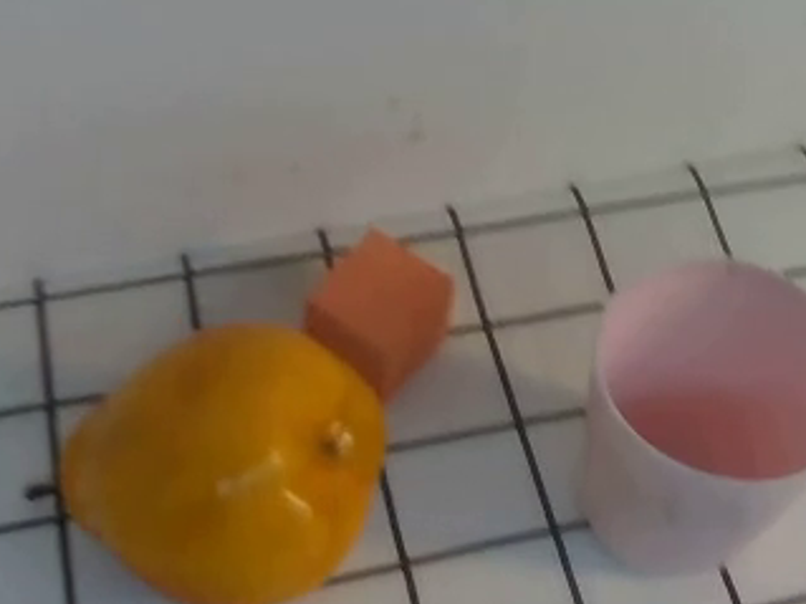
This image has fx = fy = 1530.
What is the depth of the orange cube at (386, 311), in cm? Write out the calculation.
Real span ≈ 4.4 cm
Edges: (334, 266), (433, 352)
Span in the image = √((433 − 334)² + (352 − 266)²) = 131 px
Distance = focal length × real span ÷ span in the image = 1530 × 4.4 ÷ 131 = 51.4 cm
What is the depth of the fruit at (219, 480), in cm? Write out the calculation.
Real span ≈ 8.2 cm
Edges: (138, 575), (330, 354)
Span in the image = √((330 − 138)² + (575 − 354)²) = 293 px
Distance = focal length × real span ÷ span in the image = 1530 × 8.2 ÷ 293 = 42.8 cm
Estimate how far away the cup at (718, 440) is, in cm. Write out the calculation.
Real span ≈ 9.4 cm
Edges: (705, 568), (738, 264)
Span in the image = √((738 − 705)² + (568 − 264)²) = 306 px
Distance = focal length × real span ÷ span in the image = 1530 × 9.4 ÷ 306 = 47.0 cm
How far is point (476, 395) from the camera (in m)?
0.522
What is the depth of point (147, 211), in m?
0.517
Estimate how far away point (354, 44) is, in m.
0.484
